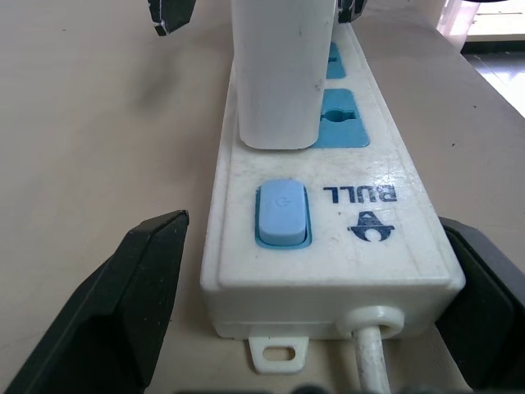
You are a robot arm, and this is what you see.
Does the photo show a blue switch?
yes

